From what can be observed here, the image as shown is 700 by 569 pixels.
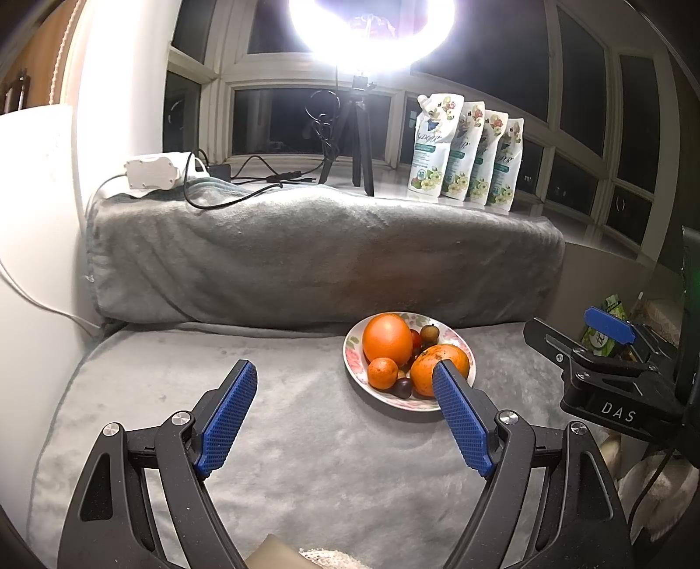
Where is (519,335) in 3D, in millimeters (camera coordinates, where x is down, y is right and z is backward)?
(83, 330, -425)

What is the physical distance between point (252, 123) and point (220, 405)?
44.65 inches

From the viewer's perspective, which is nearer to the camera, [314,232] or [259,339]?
[314,232]

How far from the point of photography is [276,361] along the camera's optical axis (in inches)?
13.58

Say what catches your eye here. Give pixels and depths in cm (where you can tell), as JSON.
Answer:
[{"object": "floral plate", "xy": [460, 339]}, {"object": "dark grape", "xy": [403, 388], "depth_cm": 28.7}, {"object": "small tangerine", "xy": [382, 373], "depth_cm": 28.4}, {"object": "white adapter", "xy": [152, 173], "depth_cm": 28.7}]

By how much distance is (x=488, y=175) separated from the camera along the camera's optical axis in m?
0.482

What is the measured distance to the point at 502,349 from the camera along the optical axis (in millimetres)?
391

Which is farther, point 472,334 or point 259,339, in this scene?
point 472,334

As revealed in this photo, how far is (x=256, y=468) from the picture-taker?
0.705ft

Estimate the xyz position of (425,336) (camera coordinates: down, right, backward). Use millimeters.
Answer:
(65, 115, -369)

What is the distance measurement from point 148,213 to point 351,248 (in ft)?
0.946

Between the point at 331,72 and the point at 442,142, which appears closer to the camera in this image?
the point at 442,142

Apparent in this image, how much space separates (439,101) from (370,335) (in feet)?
1.547

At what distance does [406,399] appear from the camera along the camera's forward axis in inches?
11.45

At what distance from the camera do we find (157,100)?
388 millimetres

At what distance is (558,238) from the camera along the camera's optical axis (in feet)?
1.256

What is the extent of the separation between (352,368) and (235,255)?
0.202m

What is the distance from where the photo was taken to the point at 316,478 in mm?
215
